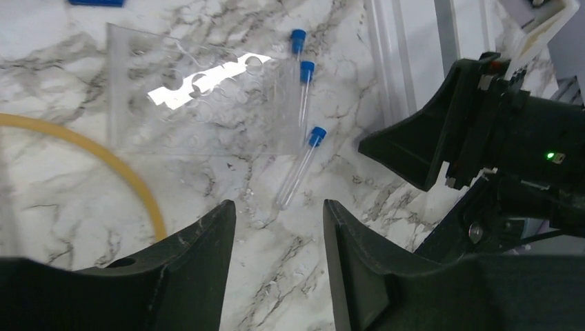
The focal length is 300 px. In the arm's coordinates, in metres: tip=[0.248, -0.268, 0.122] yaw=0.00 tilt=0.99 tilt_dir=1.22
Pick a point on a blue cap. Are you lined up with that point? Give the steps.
Blue cap: at (317, 134)
Spot straight below the gripper: (222, 196)
Error right in the image ≈ 0.085 m
Error up in the image ≈ 0.055 m
Image right, in the arm's axes = (cos(yaw), sin(yaw)) = (cos(0.00), sin(0.00)) = (1.000, 0.000)
Image up, in the arm's axes = (-sin(yaw), cos(yaw)) = (0.000, 1.000)
Move = error right * image right + error up * image up = 0.085 * (1.000, 0.000) + 0.055 * (0.000, 1.000) = (0.085, 0.055) m
New position = tip + move = (0.248, -0.268) + (0.085, 0.055) = (0.333, -0.213) m
Length of the move = sqrt(0.085^2 + 0.055^2) = 0.101 m
Lined up (within 0.02 m)? 0.101 >= 0.02, so no
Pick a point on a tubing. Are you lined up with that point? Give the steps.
Tubing: at (15, 121)
Spot straight below the gripper: (222, 196)
Error right in the image ≈ -0.127 m
Error up in the image ≈ 0.048 m
Image right, in the arm's axes = (cos(yaw), sin(yaw)) = (cos(0.00), sin(0.00)) = (1.000, 0.000)
Image up, in the arm's axes = (-sin(yaw), cos(yaw)) = (0.000, 1.000)
Move = error right * image right + error up * image up = -0.127 * (1.000, 0.000) + 0.048 * (0.000, 1.000) = (-0.127, 0.048) m
New position = tip + move = (0.248, -0.268) + (-0.127, 0.048) = (0.121, -0.220) m
Length of the move = sqrt((-0.127)^2 + 0.048^2) = 0.136 m
Lined up (within 0.02 m)? 0.136 >= 0.02, so no
